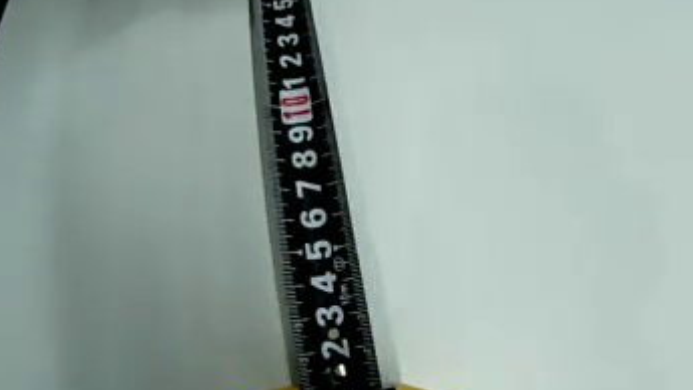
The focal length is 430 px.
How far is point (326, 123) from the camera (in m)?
0.13
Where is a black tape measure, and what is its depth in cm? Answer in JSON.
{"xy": [318, 272], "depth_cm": 11.4}
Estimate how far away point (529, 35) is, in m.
0.17
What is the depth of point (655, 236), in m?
0.14
